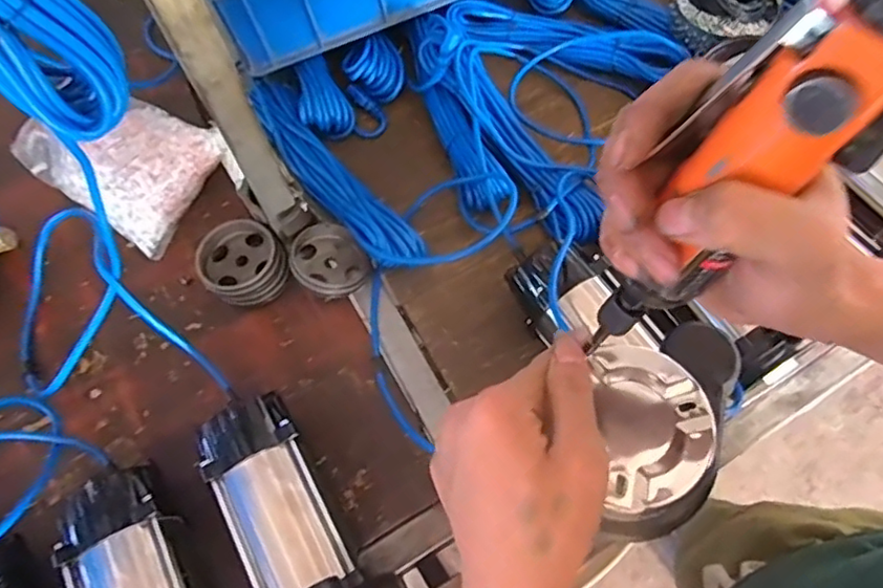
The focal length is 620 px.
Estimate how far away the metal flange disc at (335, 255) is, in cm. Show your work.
Edge pixels: (303, 229), (350, 295)
Physical span ~ 9.5 cm
Span in pixels = sqrt((350 - 303)**2 + (295 - 229)**2) = 81 px
Depth = focal length * physical span / span in pixels = 620 * 9.5 / 81 = 72.7 cm
